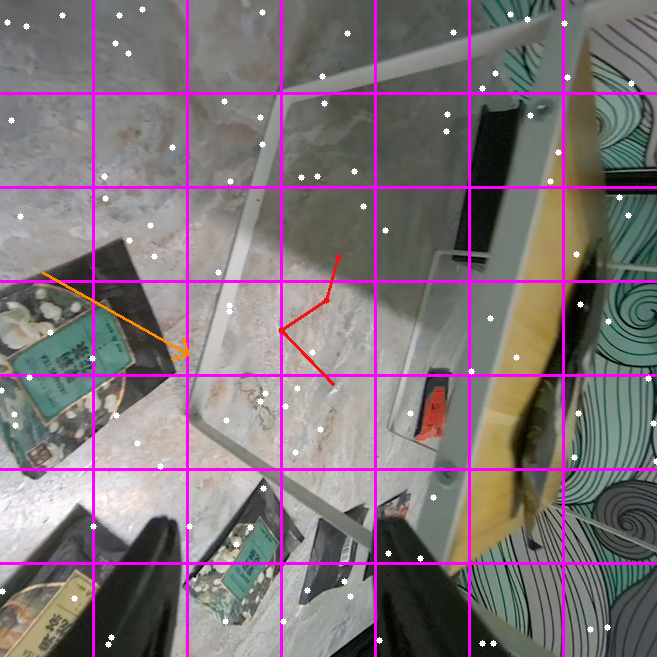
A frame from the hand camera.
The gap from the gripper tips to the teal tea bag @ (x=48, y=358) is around 5.6 inches.
